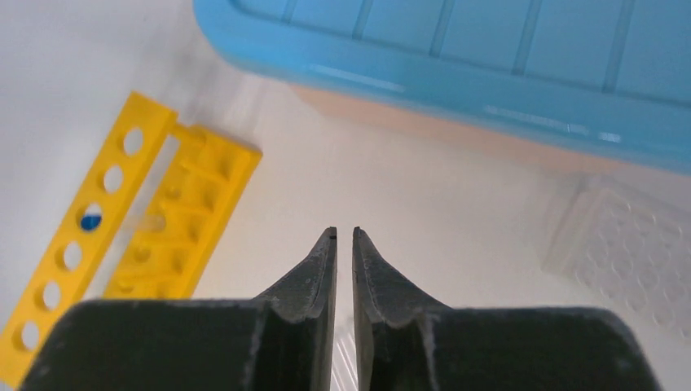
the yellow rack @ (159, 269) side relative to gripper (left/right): left
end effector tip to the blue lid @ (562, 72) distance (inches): 5.0
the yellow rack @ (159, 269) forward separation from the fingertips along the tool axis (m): 0.070
